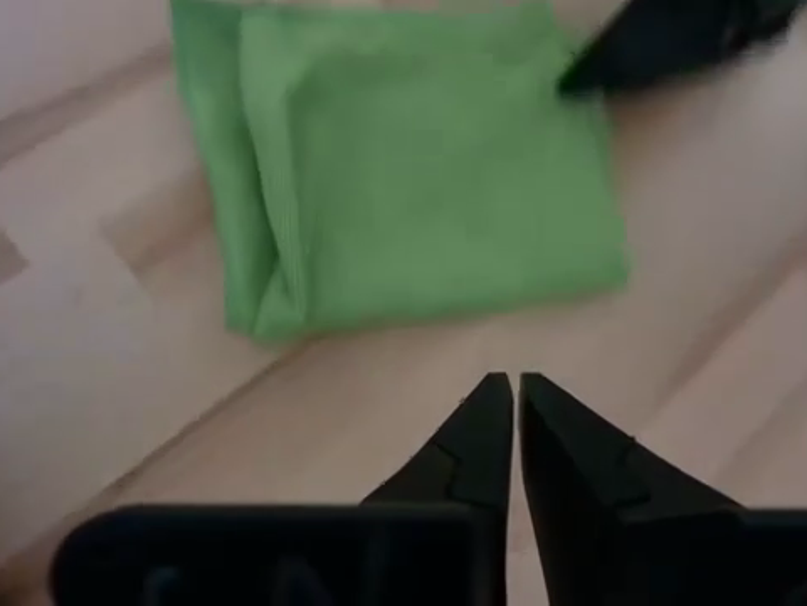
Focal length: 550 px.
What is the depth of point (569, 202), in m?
0.29
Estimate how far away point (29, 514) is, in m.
0.21
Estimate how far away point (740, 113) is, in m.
0.32
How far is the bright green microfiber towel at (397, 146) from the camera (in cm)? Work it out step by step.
Actual span ≈ 20.2 cm
Opposite edges: (208, 173), (602, 118)
Span in the image = √((602 − 208)² + (173 − 118)²) = 398 px
Depth = focal length × actual span ÷ span in the image = 550 × 20.2 ÷ 398 = 27.9 cm
